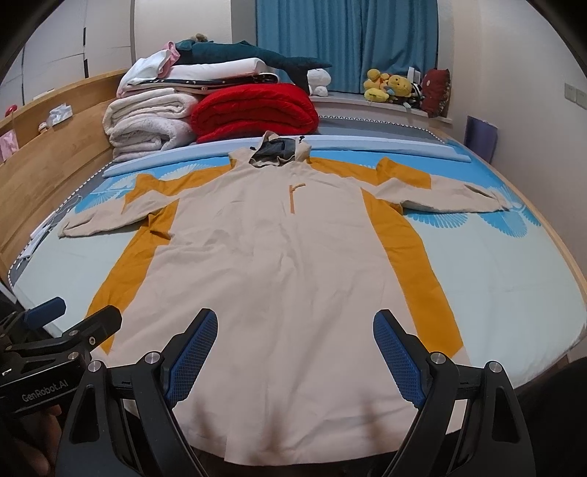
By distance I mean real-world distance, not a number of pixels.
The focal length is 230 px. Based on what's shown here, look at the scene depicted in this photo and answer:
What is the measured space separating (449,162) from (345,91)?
133.3 cm

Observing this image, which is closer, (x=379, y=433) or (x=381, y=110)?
(x=379, y=433)

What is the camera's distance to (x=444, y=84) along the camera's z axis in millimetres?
911

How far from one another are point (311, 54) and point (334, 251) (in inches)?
77.67

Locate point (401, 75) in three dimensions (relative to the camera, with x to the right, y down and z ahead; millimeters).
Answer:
(974, -1573, 1430)

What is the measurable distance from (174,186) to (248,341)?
53.0 cm

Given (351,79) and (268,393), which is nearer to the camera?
(268,393)

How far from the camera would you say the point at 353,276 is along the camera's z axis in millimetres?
330

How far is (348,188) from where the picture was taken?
54.0 cm

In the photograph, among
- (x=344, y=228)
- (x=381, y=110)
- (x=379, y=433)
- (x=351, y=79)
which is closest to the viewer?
(x=379, y=433)

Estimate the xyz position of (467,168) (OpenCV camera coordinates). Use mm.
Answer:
(762, -351, 733)

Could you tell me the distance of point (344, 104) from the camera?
1.170 meters

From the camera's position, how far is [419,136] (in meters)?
1.051

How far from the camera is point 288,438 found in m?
0.174

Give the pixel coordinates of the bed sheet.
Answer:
(495, 279)

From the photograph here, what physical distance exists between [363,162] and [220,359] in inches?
27.63

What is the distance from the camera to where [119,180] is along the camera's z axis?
728 millimetres

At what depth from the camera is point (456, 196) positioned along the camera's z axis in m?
0.527
